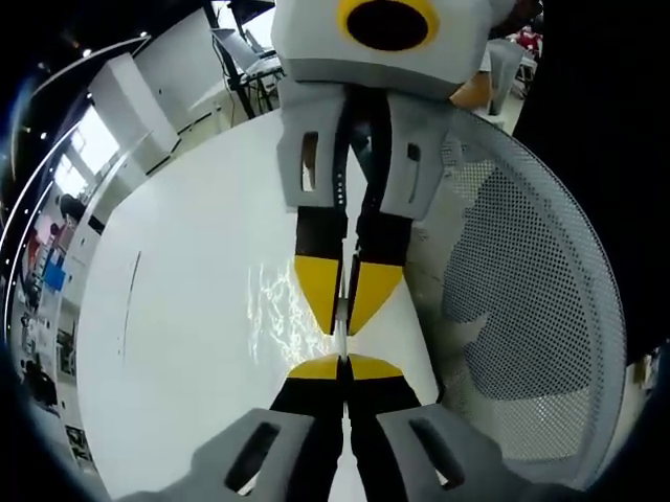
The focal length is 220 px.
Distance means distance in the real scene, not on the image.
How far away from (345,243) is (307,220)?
18.1cm

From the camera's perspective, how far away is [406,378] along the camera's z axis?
0.196m

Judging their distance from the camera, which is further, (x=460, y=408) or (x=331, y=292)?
(x=460, y=408)

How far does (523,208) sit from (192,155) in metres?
0.888

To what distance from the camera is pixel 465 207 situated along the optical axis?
0.208 metres

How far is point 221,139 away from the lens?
599 mm

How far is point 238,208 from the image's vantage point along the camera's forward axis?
37.8 centimetres

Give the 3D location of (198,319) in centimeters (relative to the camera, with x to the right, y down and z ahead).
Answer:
(-21.6, 10.5, 27.6)

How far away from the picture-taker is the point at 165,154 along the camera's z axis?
106.49 inches

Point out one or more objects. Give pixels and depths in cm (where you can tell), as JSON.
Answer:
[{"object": "white desk", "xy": [178, 344], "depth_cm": 25.9}, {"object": "clear plastic zip bag", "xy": [287, 314]}, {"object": "white mesh chair", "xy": [534, 303]}]

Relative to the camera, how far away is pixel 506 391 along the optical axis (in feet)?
0.426

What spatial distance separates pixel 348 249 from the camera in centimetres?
28.6

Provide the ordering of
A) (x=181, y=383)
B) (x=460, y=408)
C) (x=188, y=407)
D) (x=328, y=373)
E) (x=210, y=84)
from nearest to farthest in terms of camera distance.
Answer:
(x=328, y=373)
(x=460, y=408)
(x=188, y=407)
(x=181, y=383)
(x=210, y=84)

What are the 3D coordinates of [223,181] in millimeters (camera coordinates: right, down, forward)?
(-270, -160, 444)

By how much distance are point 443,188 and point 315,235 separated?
0.179 m

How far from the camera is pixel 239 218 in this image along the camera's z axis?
36.4 centimetres

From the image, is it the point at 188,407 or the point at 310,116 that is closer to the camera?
the point at 310,116

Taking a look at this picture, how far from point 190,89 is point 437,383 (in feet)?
16.149
